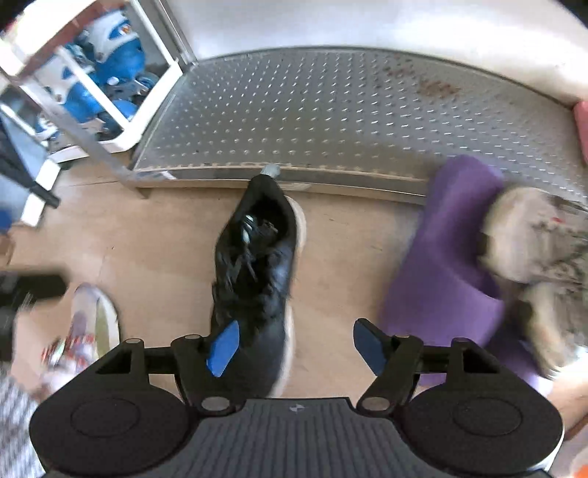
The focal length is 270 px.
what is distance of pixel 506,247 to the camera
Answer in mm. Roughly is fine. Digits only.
188
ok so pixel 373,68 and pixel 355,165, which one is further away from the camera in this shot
pixel 373,68
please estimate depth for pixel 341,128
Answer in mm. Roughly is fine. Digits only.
312
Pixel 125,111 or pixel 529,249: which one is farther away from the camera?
pixel 125,111
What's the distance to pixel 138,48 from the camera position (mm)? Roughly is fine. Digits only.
318
